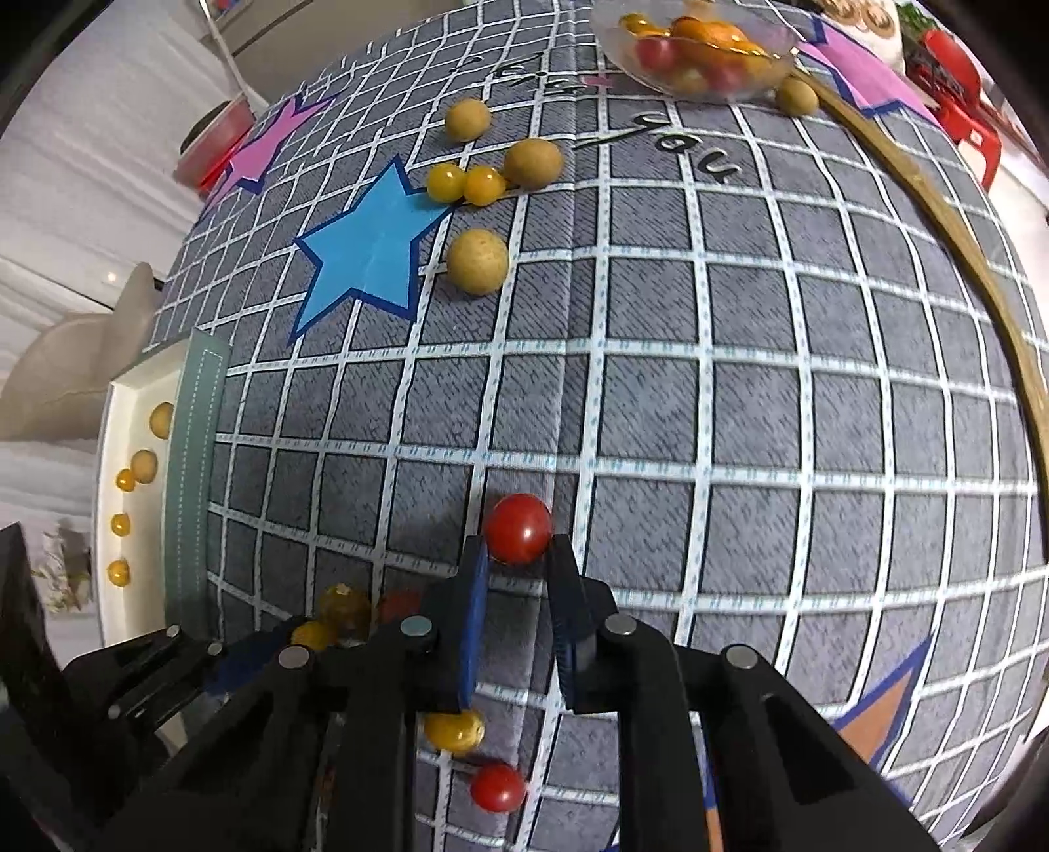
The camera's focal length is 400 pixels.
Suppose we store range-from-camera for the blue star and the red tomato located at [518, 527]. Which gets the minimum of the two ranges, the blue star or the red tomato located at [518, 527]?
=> the red tomato
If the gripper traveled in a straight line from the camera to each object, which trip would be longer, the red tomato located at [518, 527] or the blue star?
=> the blue star
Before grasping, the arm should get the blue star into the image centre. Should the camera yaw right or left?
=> left
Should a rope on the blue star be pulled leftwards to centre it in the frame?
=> no
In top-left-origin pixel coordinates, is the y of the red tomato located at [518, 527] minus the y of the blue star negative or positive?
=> positive
